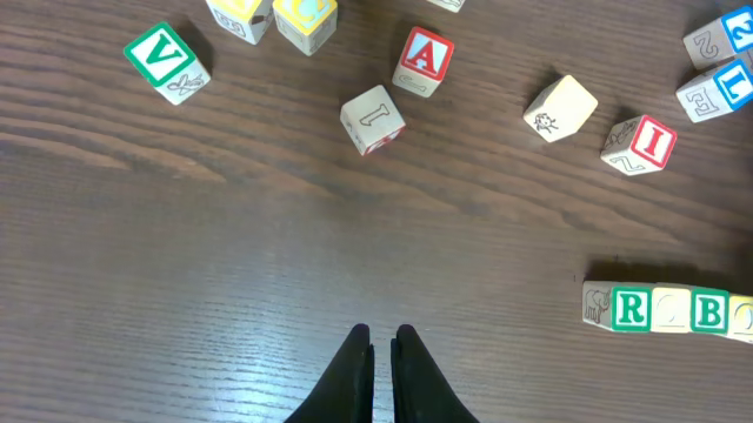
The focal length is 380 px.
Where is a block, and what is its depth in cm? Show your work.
Pixel: (425, 59)
Opposite edges: (412, 92), (435, 34)
Span in pixels = √((435 - 412)² + (92 - 34)²) = 62 px
Actual span ≈ 3.9 cm
Depth = focal length · actual span / span in pixels = 380 · 3.9 / 62 = 23.9 cm
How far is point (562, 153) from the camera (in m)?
0.286
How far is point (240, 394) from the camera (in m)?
0.245
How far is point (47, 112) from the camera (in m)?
0.237
